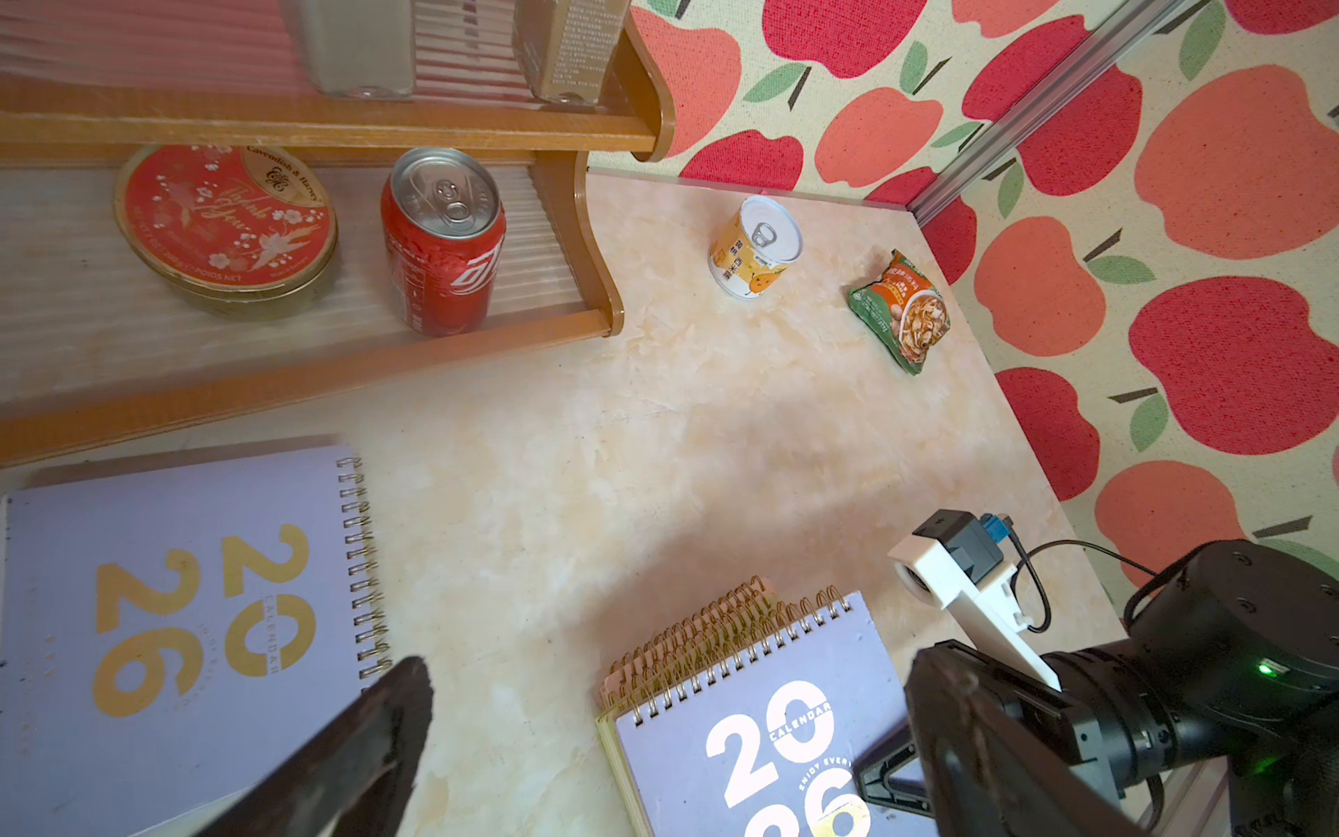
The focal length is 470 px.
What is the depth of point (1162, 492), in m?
0.568
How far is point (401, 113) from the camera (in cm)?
20.9
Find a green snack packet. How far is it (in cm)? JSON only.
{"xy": [899, 306], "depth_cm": 55.8}
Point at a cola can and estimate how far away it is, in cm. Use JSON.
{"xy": [443, 219], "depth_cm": 24.6}
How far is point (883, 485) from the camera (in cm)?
47.8
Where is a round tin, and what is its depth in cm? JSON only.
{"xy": [225, 216], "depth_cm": 26.8}
